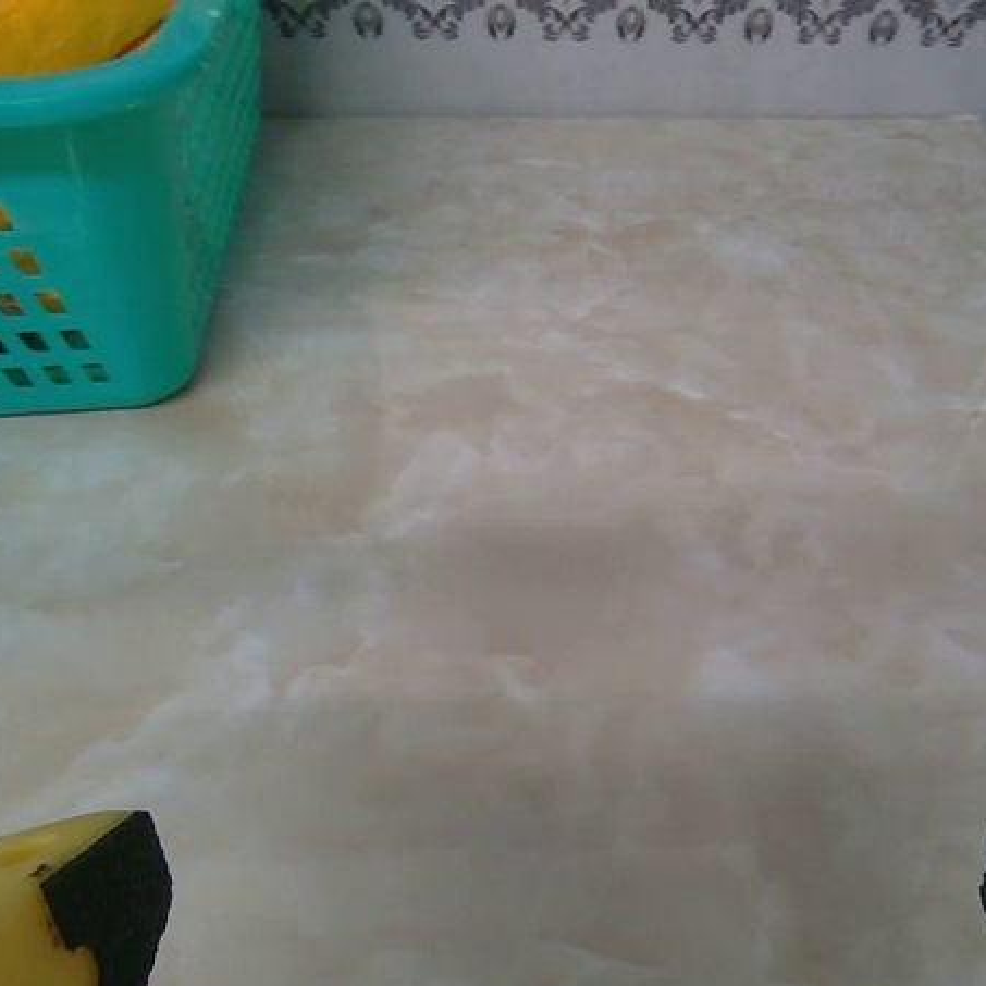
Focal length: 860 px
Question: Is the teal basket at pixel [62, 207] on the gripper's right or left side? Return JSON.
Answer: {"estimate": "left"}

Question: Using the camera on my hand, how far up or down is the teal basket from where I point? [millimetres] No need to be exact. Return JSON. Positive means down.
Answer: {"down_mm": -55}

Question: would 70 millimeters of forward travel leave the gripper short of the teal basket
Return JSON.
Answer: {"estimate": true}

